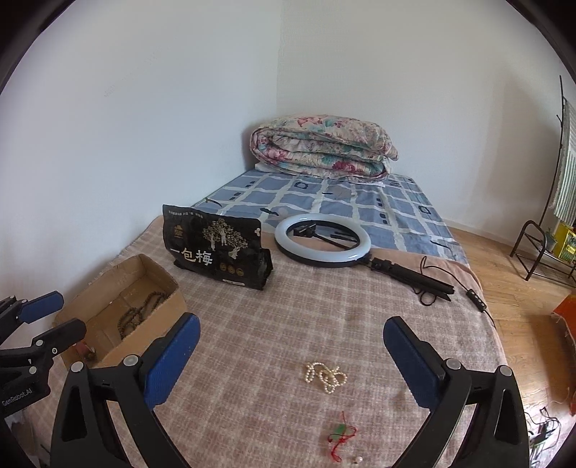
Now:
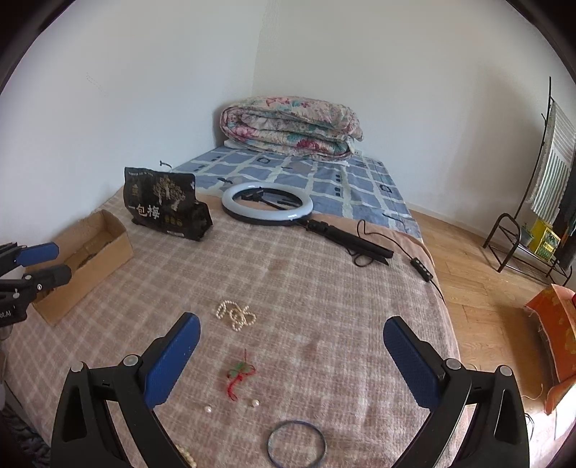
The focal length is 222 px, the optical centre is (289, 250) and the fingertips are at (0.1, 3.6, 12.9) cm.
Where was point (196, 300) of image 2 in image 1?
[278, 363]
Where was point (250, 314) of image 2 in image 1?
[340, 373]
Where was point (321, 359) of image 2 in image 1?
[410, 407]
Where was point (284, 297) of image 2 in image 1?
[368, 350]
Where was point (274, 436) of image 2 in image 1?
out of view
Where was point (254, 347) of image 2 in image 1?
[350, 407]
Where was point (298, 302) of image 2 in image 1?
[383, 354]
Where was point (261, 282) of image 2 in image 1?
[343, 336]
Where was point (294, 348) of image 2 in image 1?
[386, 401]
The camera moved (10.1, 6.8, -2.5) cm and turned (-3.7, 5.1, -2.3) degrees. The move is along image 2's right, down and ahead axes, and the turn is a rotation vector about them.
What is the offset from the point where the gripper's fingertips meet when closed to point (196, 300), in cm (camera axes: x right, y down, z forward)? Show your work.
Match in image 1: (278, 363)
Lens distortion: too large to triangulate
Depth ≈ 33.0 cm
Right of the camera ≈ -15.1 cm
Down from the camera ≈ 8.0 cm
From the fingertips = (right, down, depth) − fingertips = (-15.1, 8.0, 33.0) − (0.1, 3.6, 12.9) = (-15.2, 4.4, 20.1) cm
Is that point where the fingertips would close? no
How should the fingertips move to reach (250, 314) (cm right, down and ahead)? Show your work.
Match in image 1: (340, 373)
Lens distortion: too large to triangulate
Depth ≈ 32.5 cm
Right of the camera ≈ -6.0 cm
Down from the camera ≈ 9.7 cm
From the fingertips = (right, down, depth) − fingertips = (-6.0, 9.7, 32.5) − (0.1, 3.6, 12.9) = (-6.1, 6.1, 19.6) cm
Is that point where the fingertips would close? no
